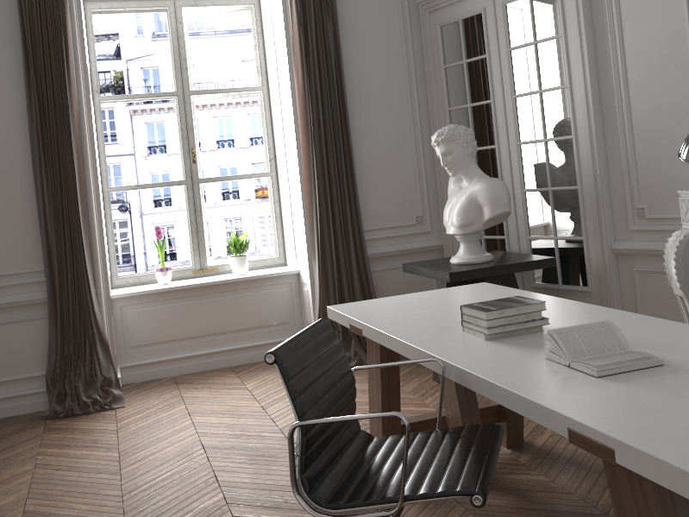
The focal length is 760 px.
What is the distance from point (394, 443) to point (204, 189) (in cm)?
697

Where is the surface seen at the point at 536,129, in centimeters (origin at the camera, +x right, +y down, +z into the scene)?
(132, -88, 519)

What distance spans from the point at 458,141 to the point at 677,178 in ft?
4.34

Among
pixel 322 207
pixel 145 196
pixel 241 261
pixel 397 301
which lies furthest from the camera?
pixel 145 196

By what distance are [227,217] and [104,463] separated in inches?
208

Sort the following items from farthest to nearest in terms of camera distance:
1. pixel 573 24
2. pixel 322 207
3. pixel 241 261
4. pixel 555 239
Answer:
pixel 241 261 > pixel 322 207 > pixel 555 239 > pixel 573 24

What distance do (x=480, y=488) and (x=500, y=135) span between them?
381cm

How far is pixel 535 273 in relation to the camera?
17.8 feet

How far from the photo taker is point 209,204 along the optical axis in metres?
9.15

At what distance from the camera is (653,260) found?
4.69 metres

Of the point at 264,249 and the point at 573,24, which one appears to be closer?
the point at 573,24

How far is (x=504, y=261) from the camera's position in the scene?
4.98 m

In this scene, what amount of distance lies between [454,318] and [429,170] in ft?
9.99

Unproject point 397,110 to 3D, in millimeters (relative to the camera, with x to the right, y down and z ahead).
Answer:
(424, -1185, 6055)

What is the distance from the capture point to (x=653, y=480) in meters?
1.67

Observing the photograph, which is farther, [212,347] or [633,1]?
[212,347]

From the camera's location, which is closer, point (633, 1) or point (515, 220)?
point (633, 1)

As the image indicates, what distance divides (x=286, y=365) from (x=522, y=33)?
12.3 ft

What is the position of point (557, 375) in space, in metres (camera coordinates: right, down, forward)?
(0.62, 0.34, 2.30)

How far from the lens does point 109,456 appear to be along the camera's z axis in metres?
4.31

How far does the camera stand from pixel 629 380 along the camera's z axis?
2.18 metres

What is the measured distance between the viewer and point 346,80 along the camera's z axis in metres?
5.91

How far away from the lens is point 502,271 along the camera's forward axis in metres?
4.80
